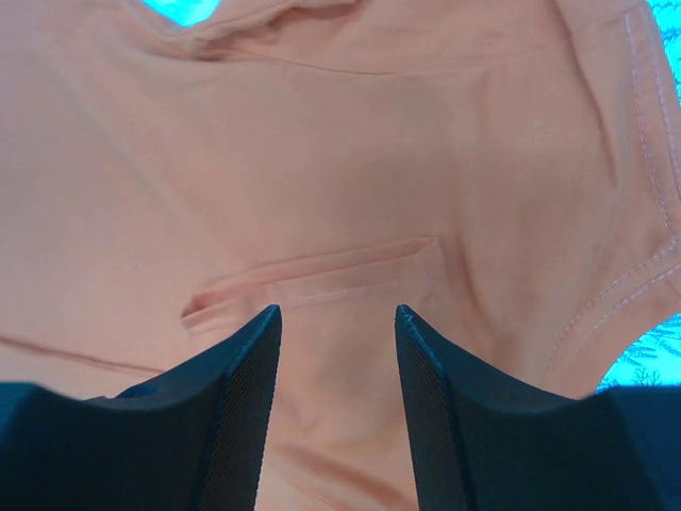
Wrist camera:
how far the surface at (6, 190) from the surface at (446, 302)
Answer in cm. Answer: roughly 29.2 cm
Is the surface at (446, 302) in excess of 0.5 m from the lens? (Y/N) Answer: N
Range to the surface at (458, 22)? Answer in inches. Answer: Somewhere near 7.2 in.
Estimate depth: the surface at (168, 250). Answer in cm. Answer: Estimated at 24.8 cm.
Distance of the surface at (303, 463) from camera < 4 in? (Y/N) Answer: N
